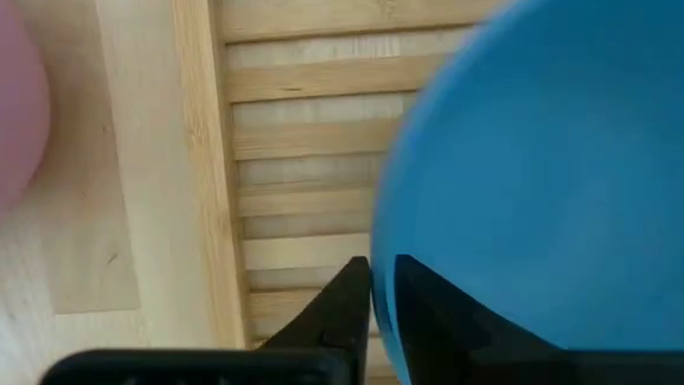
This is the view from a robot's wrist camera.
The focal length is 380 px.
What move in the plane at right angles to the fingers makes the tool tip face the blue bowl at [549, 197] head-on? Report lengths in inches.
2.5 to the right / 0.4 up
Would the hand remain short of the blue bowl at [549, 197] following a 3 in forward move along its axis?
Nope.
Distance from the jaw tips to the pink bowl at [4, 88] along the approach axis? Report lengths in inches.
1.6
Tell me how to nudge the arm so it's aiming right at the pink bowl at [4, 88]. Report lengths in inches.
5.1 to the left / 1.9 up
